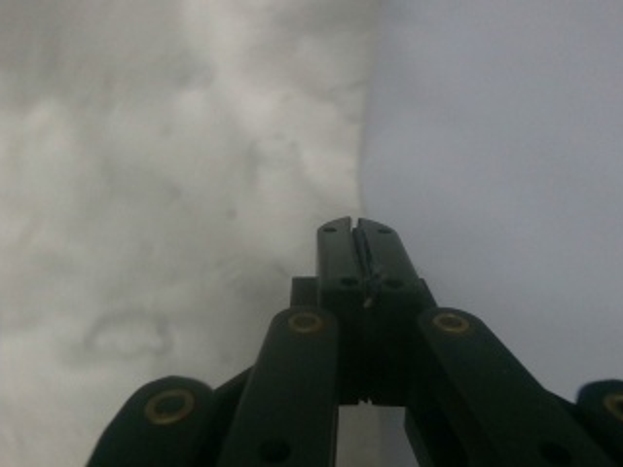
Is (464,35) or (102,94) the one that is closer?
(102,94)

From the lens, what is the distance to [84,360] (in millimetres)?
89

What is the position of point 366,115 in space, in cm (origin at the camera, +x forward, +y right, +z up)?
(14.2, 1.9, 4.0)

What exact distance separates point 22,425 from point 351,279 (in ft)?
0.29

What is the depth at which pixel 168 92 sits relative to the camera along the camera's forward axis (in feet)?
0.46

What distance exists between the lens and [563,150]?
0.15 meters

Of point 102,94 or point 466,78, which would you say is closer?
point 102,94

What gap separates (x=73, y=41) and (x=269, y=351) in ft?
0.45

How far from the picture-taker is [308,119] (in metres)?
0.14

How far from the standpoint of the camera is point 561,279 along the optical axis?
0.13m

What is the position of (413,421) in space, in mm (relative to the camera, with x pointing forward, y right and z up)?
(72, 17, -32)

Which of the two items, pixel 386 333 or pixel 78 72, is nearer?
pixel 386 333

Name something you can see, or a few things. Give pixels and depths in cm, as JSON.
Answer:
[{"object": "garment", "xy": [162, 176], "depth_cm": 12.7}]

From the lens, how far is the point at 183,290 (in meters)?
0.10

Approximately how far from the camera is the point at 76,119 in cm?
13.2

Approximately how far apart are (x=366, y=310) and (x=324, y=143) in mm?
74

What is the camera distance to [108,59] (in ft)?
0.47

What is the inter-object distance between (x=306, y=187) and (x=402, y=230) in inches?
1.26
